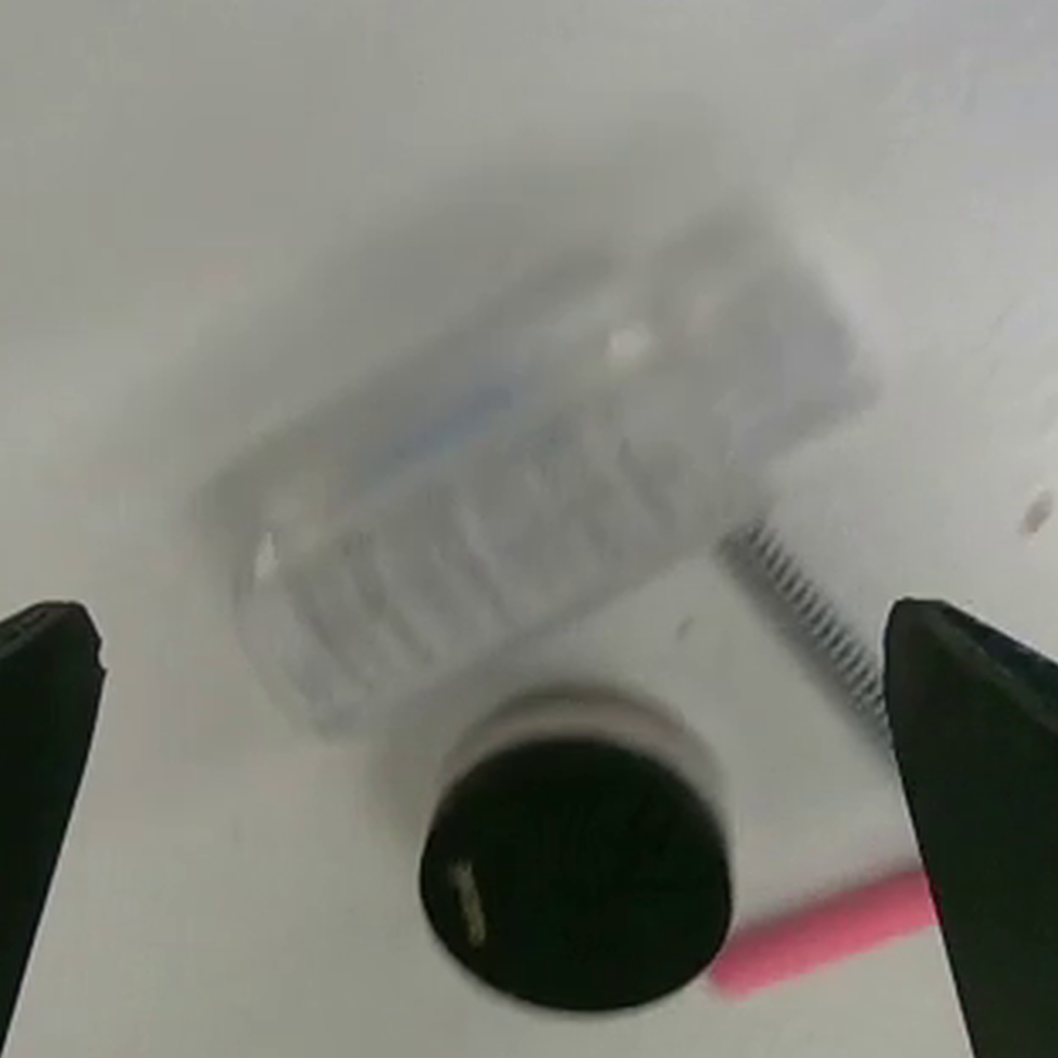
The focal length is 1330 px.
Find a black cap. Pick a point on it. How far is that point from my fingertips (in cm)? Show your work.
Where the fingertips would meet: at (479, 628), depth ≈ 14.9 cm
Black cap: at (578, 873), depth ≈ 26.1 cm
Ahead = object depth - fingertip depth = 26.1 - 14.9 = 11.2 cm
Right of the fingertips ≈ 1.5 cm
Down from the fingertips ≈ 6.0 cm
Straight-line distance = √(ahead² + right² + down²) = √(11.2² + 1.5² + 6.0²) = 12.8 cm
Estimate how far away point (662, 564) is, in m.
0.263
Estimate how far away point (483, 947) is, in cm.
26.8
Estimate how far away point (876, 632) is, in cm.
26.4
